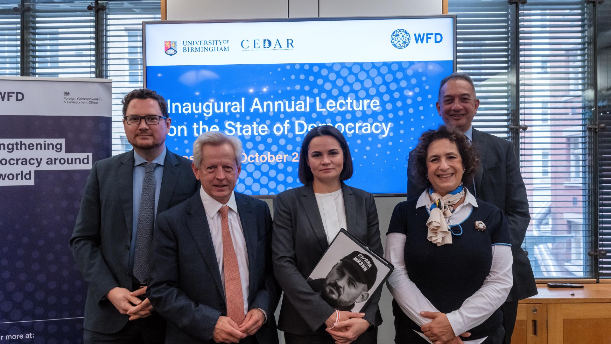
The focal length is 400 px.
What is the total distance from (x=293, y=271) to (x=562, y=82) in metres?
3.50

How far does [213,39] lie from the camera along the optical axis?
3.13m

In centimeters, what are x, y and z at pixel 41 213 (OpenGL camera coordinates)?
(-173, -27, -262)

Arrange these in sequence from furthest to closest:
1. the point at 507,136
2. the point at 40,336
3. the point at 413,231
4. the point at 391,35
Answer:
1. the point at 507,136
2. the point at 391,35
3. the point at 40,336
4. the point at 413,231

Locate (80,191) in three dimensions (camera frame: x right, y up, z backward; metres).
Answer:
(-1.51, -0.13, -2.69)

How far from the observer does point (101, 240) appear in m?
2.11

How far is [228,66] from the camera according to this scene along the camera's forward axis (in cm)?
312

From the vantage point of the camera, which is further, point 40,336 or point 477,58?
point 477,58

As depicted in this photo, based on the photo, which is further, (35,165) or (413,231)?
(35,165)

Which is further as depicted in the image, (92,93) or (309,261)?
(92,93)

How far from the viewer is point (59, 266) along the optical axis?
263 centimetres

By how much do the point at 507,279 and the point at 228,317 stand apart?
4.14 feet

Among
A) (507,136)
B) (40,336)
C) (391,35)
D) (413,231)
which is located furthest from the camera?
(507,136)

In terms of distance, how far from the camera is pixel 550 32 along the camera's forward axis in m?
3.89

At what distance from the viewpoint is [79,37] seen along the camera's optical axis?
13.5ft

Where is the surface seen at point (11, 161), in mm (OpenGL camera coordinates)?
(-1907, 69, -2592)

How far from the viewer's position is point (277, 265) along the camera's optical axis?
1.91m

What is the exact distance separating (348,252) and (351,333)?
358 millimetres

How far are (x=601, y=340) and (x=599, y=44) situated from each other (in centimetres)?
269

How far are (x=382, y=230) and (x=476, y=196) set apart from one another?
113 centimetres

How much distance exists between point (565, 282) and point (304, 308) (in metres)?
3.16

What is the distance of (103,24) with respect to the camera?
4102 mm

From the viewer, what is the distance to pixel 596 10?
3838 millimetres
